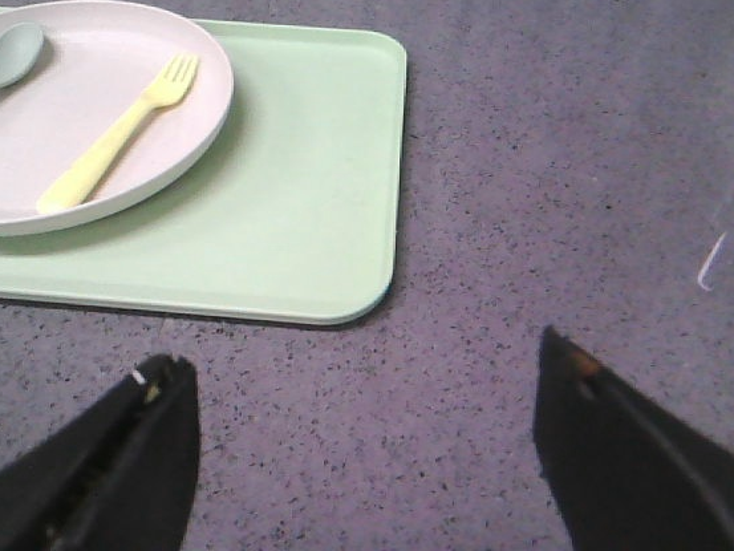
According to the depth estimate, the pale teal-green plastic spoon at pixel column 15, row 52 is 0.461 metres from the camera.
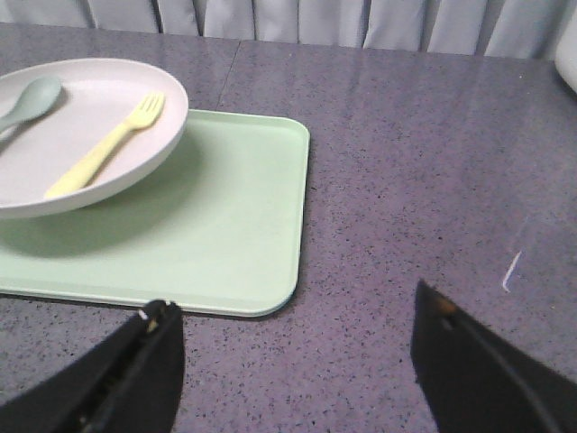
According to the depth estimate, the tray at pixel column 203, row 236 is 0.377 metres from the camera.
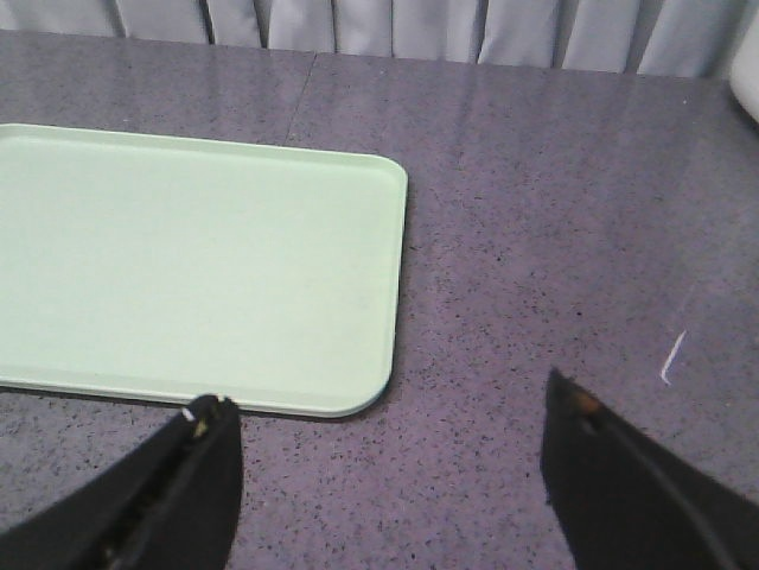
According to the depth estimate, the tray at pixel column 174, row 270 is 0.401 metres from the camera.
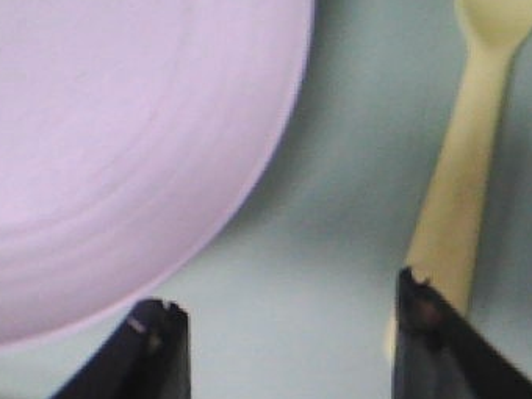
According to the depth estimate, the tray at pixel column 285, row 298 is 0.241 metres from the camera.
